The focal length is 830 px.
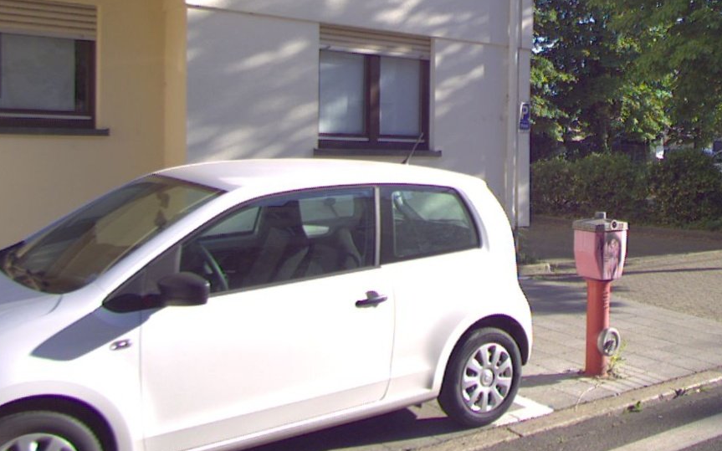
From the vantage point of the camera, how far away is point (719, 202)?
49.0ft

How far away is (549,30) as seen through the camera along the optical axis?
1419 inches

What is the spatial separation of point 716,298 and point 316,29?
5.05 meters

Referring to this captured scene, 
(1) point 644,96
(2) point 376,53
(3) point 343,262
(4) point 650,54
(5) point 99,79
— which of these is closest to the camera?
(3) point 343,262

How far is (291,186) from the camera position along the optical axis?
427 cm

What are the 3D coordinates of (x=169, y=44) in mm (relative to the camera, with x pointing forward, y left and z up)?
(8149, 1804, 1674)

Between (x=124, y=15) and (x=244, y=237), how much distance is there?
3.46 metres

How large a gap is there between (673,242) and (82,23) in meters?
9.61

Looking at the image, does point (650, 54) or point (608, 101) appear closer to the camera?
point (650, 54)

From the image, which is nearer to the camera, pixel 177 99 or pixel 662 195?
pixel 177 99

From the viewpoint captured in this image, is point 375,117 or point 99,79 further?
point 375,117

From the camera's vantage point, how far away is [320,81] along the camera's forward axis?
8.59m

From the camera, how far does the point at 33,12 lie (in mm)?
7669

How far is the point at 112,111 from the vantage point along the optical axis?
7990 millimetres

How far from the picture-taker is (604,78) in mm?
36860

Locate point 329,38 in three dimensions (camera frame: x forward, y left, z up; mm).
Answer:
(8631, 319, 1872)

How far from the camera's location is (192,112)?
7.83 m

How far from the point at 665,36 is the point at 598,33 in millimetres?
25651

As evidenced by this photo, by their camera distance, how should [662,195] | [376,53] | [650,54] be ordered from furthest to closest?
[662,195] → [650,54] → [376,53]

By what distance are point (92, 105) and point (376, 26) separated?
115 inches

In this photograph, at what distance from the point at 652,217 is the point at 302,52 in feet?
30.8

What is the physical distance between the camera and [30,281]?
3924 millimetres

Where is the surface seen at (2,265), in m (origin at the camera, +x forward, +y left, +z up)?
(4.29, 1.70, -0.17)
